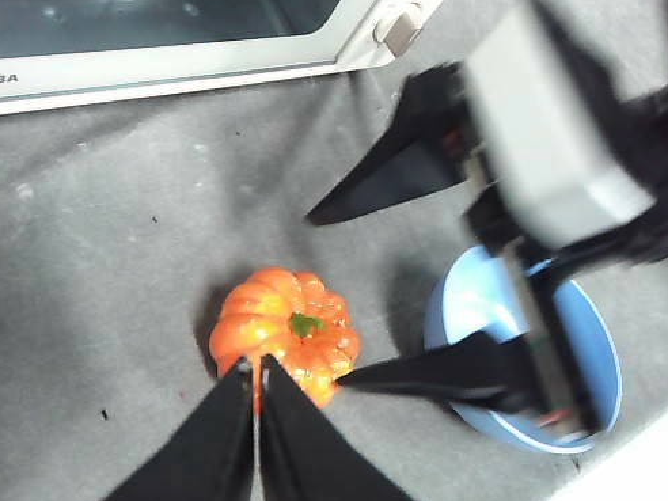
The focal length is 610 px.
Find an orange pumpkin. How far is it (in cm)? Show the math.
Position in the image: (281, 314)
Endpoints: (221, 310), (357, 353)
Apparent size = sqrt((357 - 221)^2 + (353 - 310)^2) = 143 px
Real size ≈ 8.1 cm
Depth = focal length * real size / apparent size = 610 * 8.1 / 143 = 34.6 cm
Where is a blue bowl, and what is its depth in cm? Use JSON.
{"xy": [474, 299], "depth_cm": 45.6}
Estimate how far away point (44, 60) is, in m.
0.331
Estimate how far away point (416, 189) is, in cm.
29.7
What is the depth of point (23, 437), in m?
0.303
